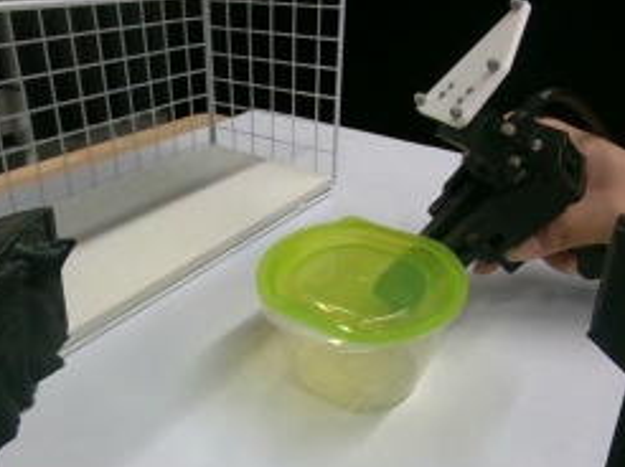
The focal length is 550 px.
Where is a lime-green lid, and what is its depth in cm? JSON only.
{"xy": [362, 282], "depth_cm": 29.3}
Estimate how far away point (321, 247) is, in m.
0.31
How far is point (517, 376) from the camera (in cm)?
30.5
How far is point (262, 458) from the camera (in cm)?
25.5
